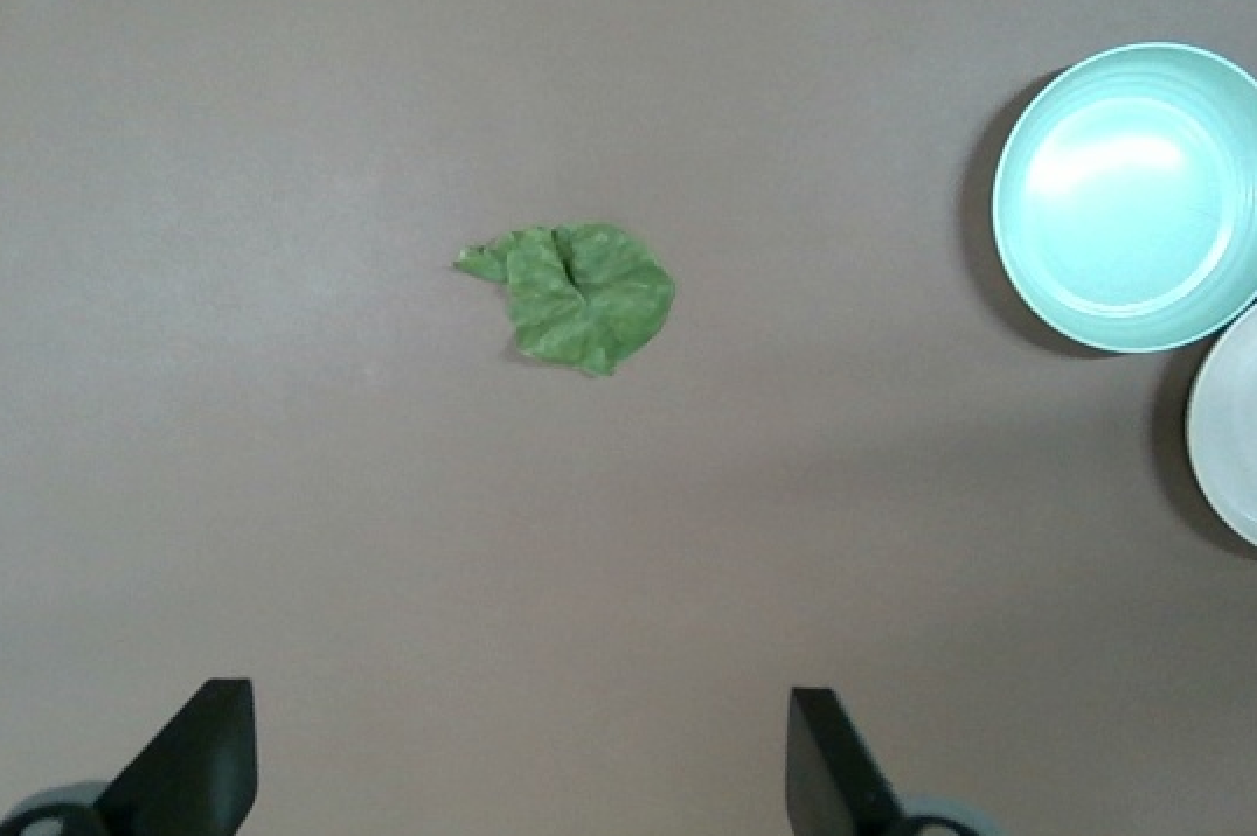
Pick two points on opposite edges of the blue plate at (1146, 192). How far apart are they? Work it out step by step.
True span ~ 19.9 cm
Opposite edges: (1146, 45), (1146, 351)
Span in the image = 351 - 45 = 306 px
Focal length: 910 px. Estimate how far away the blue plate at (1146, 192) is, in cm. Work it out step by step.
Depth = focal length * true span / span in the image = 910 * 19.9 / 306 = 59.2 cm
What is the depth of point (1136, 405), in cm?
62.4
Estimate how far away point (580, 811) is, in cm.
66.5
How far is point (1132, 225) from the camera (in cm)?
60.5
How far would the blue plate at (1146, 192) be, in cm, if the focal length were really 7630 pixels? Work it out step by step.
Depth = focal length * true span / span in the image = 7630 * 19.9 / 306 = 496.2 cm
